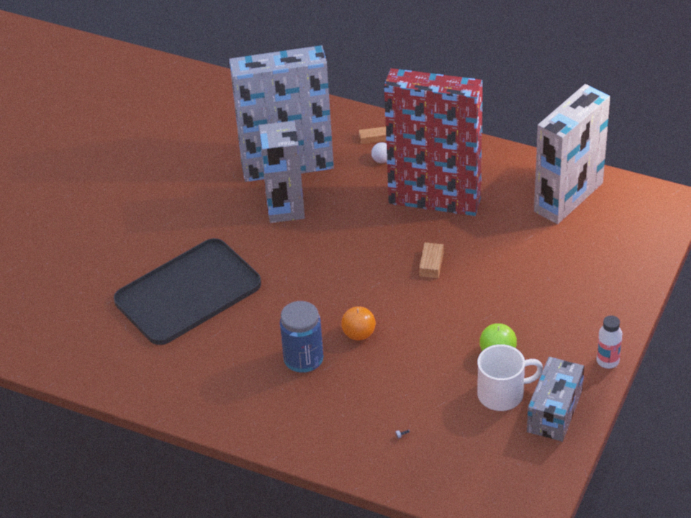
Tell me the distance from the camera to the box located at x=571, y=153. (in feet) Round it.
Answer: Roughly 11 feet.
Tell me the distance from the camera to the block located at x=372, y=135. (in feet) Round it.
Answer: Roughly 12 feet.
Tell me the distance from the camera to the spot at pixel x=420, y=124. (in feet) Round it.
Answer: Roughly 11 feet.
